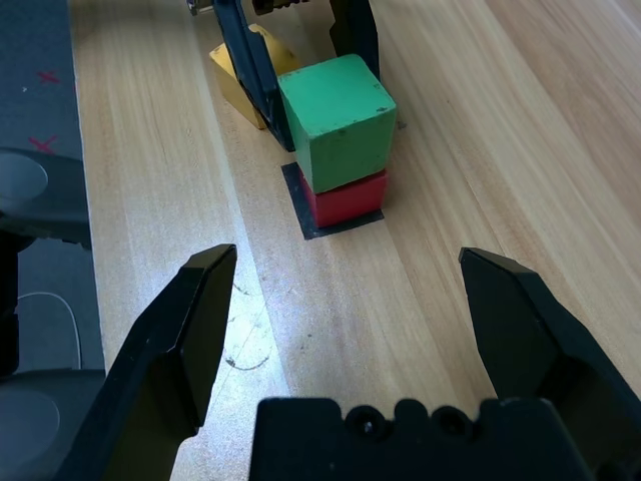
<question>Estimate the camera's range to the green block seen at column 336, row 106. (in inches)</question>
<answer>about 6.8 in</answer>
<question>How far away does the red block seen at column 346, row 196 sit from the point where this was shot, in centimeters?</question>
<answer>about 21.5 cm</answer>
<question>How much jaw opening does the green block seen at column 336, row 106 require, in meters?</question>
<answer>about 0.048 m</answer>
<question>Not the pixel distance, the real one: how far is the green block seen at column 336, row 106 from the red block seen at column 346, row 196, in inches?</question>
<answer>about 2.2 in</answer>
